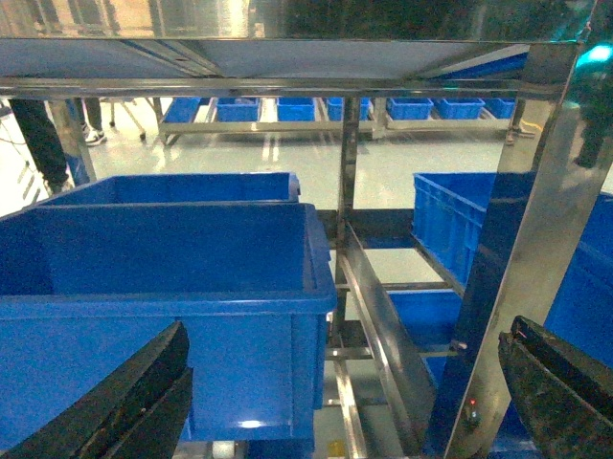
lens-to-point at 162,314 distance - 30.9 cm.
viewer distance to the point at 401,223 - 104.2 cm.
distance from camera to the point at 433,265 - 88.8 cm.
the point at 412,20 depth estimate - 14.7 cm.
